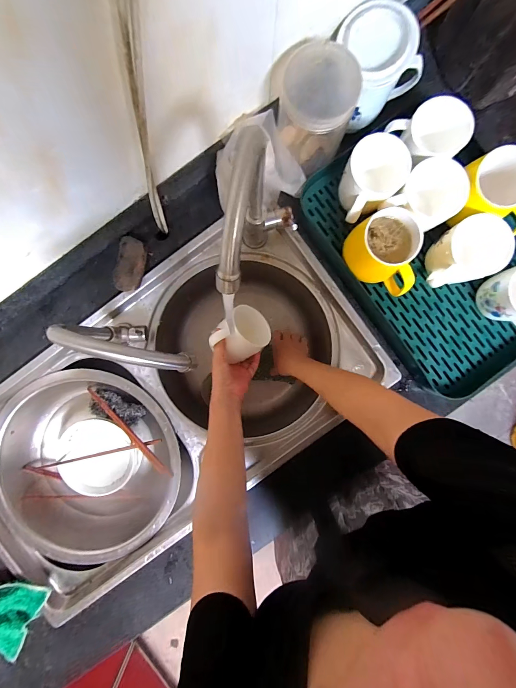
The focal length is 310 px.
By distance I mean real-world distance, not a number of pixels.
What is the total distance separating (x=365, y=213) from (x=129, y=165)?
33.3 centimetres

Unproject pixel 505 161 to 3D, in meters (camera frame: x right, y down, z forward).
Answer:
(0.345, -0.251, 0.461)

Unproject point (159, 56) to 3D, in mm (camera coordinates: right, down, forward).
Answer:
(-97, -278, 317)

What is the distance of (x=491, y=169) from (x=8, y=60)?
22.79 inches

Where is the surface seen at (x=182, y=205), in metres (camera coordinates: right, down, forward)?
(-0.133, -0.236, 0.549)

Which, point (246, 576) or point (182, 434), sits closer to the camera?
point (246, 576)

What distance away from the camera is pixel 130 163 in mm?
401

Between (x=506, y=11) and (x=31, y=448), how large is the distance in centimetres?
101.4

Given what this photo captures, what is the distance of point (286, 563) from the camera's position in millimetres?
549

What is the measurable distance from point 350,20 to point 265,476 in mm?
667

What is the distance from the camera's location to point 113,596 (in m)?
0.517

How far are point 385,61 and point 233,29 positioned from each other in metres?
0.215

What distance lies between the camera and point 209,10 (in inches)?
12.52

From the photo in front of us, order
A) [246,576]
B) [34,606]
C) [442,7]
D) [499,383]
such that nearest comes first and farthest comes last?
[246,576] → [442,7] → [34,606] → [499,383]

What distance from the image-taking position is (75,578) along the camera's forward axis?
1.739 ft

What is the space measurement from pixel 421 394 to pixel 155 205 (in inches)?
20.48

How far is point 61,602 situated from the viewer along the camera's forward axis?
51.4 cm

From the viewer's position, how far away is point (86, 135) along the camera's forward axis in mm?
342

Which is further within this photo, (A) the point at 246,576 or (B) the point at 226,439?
(B) the point at 226,439

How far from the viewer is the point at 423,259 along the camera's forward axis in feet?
1.740

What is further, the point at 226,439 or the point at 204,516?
the point at 226,439

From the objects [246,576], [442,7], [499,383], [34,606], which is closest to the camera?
[246,576]

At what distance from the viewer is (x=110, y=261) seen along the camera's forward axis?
1.786 feet
